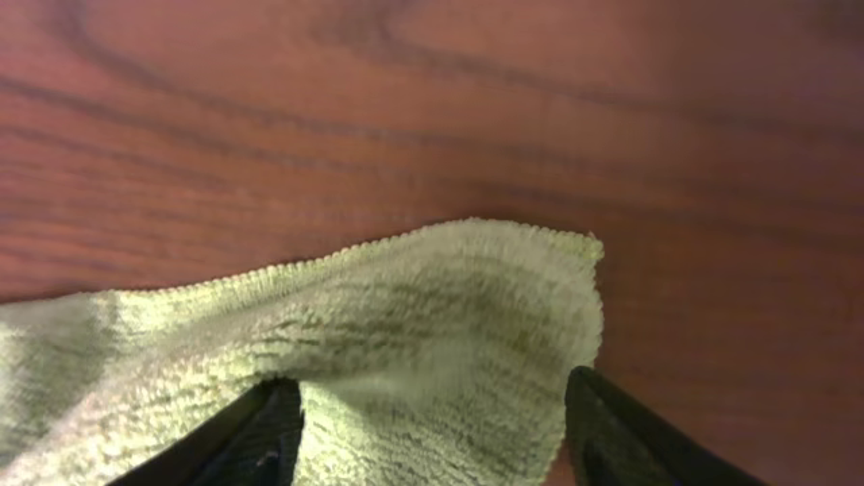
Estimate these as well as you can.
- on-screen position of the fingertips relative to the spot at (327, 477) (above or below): above
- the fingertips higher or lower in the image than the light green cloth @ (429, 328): lower
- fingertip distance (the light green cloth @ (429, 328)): 2.3 cm
